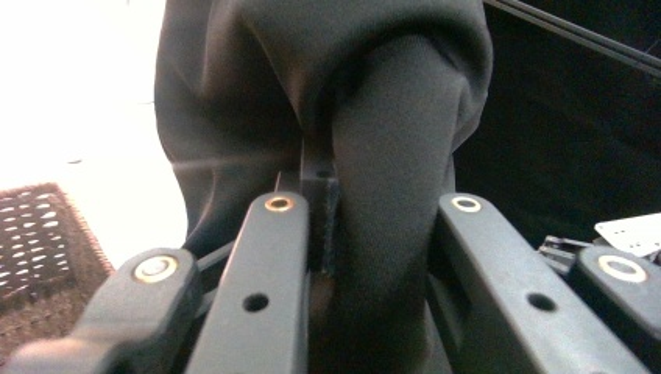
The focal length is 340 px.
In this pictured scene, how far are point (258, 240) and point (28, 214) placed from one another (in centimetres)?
28.8

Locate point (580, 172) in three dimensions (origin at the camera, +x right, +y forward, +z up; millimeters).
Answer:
(894, 1188, 50)

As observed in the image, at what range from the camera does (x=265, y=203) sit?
0.264 ft

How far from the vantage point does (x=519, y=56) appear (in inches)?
43.83

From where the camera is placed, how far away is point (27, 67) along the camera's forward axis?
136.5 cm

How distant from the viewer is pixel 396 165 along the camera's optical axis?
78mm

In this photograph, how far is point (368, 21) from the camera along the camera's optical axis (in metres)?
0.08

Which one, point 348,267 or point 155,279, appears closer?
point 155,279

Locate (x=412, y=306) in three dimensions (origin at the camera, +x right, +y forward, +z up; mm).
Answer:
(20, 82, -29)

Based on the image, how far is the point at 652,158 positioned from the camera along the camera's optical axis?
107.8cm

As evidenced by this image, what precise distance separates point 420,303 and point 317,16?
0.242ft

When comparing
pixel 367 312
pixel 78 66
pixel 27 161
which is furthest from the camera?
pixel 78 66

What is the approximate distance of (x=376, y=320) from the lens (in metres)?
0.08

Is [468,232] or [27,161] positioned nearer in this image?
[468,232]

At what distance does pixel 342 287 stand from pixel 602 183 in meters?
1.45

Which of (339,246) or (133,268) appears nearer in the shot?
(133,268)

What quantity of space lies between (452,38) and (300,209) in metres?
0.05

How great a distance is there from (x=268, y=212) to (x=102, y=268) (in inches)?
8.14

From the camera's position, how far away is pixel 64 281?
1.016 ft

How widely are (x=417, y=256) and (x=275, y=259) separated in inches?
1.39

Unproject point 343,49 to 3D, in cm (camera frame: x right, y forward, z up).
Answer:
(0.3, 7.8, 3.2)

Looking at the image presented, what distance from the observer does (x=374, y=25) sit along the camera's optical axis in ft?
0.25

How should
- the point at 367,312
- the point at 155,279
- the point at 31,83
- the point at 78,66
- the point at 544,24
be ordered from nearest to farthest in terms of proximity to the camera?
the point at 155,279 < the point at 367,312 < the point at 544,24 < the point at 31,83 < the point at 78,66
